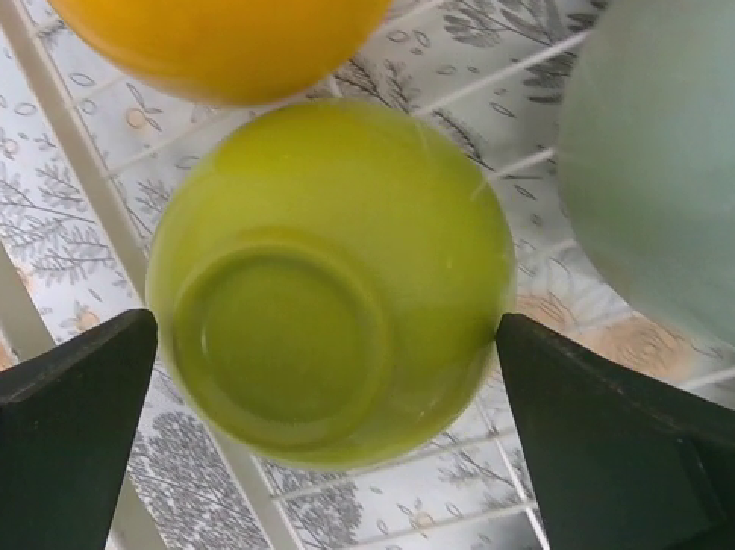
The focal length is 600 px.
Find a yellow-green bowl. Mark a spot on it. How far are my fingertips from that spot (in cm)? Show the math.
Where the fingertips would meet: at (325, 327), depth: about 14.9 cm
Yellow-green bowl: at (331, 276), depth: about 12.3 cm
Forward = object depth - fingertip depth = 12.3 - 14.9 = -2.6 cm
Right of the fingertips: about 0.1 cm
Down from the fingertips: about -1.4 cm
Total distance = sqrt(forward^2 + right^2 + down^2) = sqrt((-2.6)^2 + 0.1^2 + (-1.4)^2) = 3.0 cm
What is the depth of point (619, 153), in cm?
13.3
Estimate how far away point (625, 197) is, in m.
0.133
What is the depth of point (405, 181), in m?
0.132
